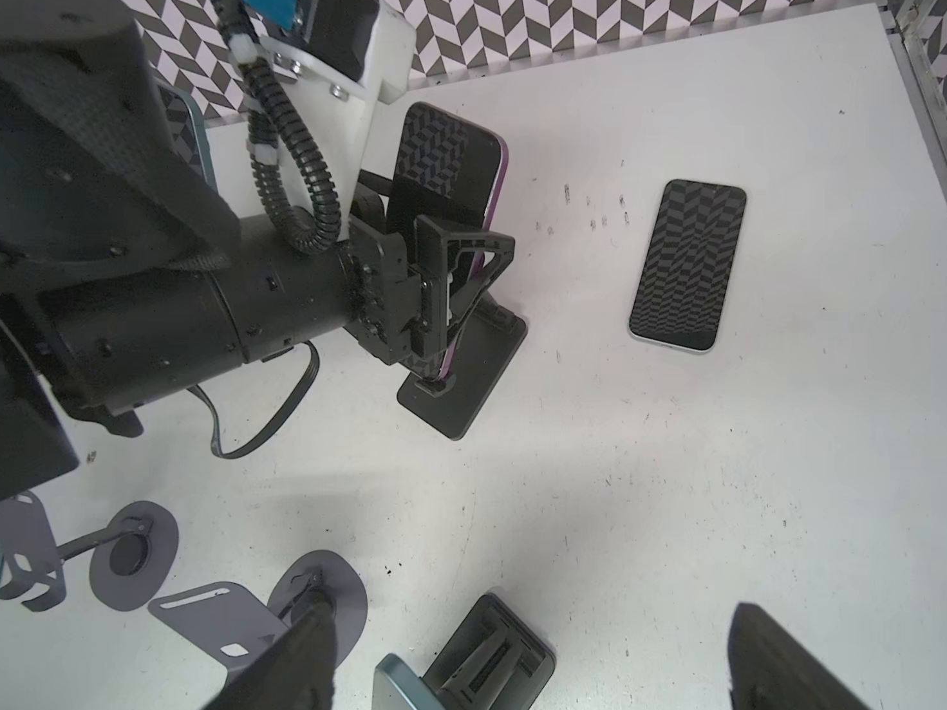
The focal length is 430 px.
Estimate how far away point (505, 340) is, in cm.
38.1
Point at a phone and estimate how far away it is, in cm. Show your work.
Pixel: (685, 273)
Endpoints: (669, 344), (705, 183)
Apparent span = √((705 − 669)² + (344 − 183)²) = 165 px
Actual span ≈ 15.3 cm
Distance from the camera = focal length × actual span / apparent span = 430 × 15.3 / 165 = 39.9 cm
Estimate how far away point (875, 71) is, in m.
0.417
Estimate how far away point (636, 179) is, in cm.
41.9
